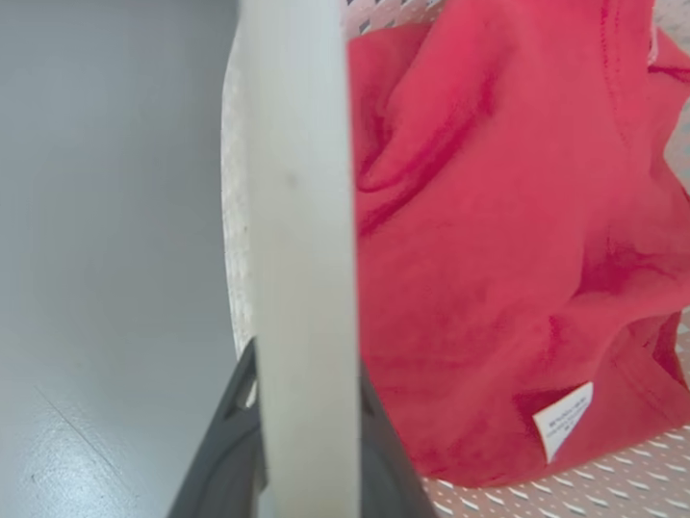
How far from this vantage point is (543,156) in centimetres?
18.2

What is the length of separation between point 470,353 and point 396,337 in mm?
27

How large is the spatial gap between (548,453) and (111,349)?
0.181 m

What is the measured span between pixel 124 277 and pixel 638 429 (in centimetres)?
23.2

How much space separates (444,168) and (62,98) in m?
0.143

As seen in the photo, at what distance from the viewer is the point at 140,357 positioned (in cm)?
18.0

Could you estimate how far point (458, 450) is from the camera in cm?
18.5

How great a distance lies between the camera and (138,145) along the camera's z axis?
0.570 ft

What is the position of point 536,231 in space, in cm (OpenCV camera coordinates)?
(7.0, -1.0, 17.8)

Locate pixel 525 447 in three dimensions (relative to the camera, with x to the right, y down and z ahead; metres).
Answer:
(0.072, 0.076, 0.189)

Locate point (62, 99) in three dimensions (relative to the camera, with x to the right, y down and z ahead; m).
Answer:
(-0.104, -0.059, 0.163)

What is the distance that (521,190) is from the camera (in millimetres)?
179

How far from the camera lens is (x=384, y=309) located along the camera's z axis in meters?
0.174

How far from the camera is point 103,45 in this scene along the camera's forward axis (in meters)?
0.167

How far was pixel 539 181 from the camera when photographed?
181 millimetres

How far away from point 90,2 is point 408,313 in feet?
0.541

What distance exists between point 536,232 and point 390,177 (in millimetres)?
58

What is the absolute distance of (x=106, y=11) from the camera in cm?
16.7
